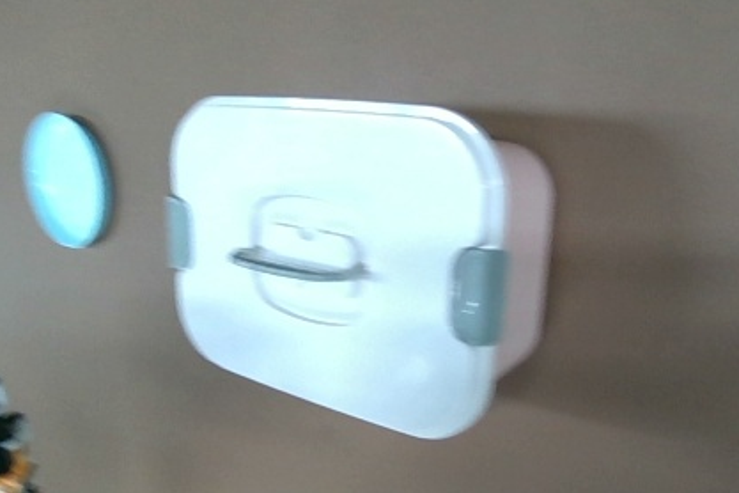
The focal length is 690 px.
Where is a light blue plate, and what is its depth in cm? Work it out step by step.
Pixel: (62, 156)
Endpoints: (54, 112), (80, 246)
Size in pixels = √((80 - 54)² + (246 - 112)²) = 136 px
Real size ≈ 18.5 cm
Distance from the camera = focal length · real size / size in pixels = 690 · 18.5 / 136 = 93.9 cm
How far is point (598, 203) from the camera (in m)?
0.557
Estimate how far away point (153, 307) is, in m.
0.937
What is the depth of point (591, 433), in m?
0.604
